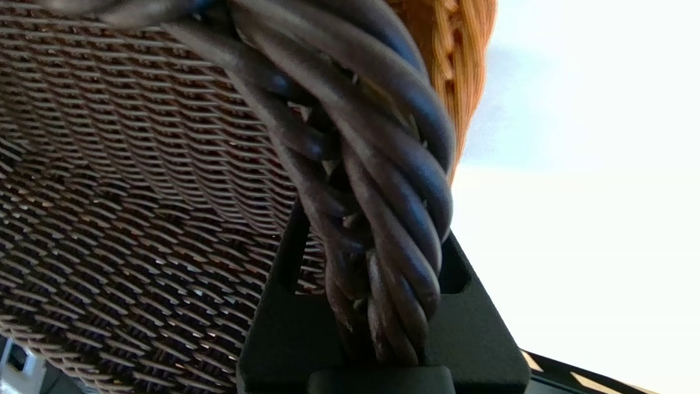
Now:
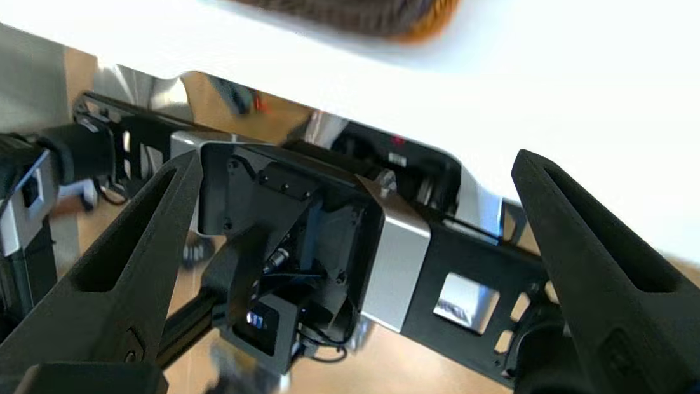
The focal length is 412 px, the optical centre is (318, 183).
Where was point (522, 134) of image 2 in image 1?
[563, 261]
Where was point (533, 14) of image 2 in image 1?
[576, 144]
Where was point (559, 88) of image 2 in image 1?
[611, 221]
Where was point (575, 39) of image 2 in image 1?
[634, 172]
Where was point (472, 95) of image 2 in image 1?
[499, 223]
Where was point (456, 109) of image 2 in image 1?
[479, 235]
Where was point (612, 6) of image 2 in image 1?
[690, 138]
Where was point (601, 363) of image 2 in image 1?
on the gripper
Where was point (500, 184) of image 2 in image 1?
[539, 303]
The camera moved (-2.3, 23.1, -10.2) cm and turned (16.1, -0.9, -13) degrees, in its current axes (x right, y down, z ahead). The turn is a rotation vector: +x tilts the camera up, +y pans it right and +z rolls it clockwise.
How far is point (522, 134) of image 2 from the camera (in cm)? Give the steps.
In image 1: (563, 261)
Lens distortion: small
With the camera's turn undone = (563, 261) rotated by (-16.1, 0.9, 13) degrees = (562, 456)
Disparity in y = 456 - 134 = 322 px
Pixels from centre = 456 - 183 = 273 px
Depth = (focal length * move down - pixels from centre * move ahead) / disparity = (412 * 23.1 - 273 * (-10.2)) / 322 = (9517.2 - (-2784.6)) / 322 = 12301.8 / 322 = 38.2 cm
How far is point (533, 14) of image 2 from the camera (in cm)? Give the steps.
In image 1: (576, 144)
Lens distortion: small
With the camera's turn undone = (576, 144) rotated by (-16.1, 0.9, 13) degrees = (583, 323)
Disparity in y = 323 - 14 = 309 px
Pixels from centre = 323 - 183 = 140 px
Depth = (focal length * move down - pixels from centre * move ahead) / disparity = (412 * 23.1 - 140 * (-10.2)) / 309 = (9517.2 - (-1428)) / 309 = 10945.2 / 309 = 35.4 cm
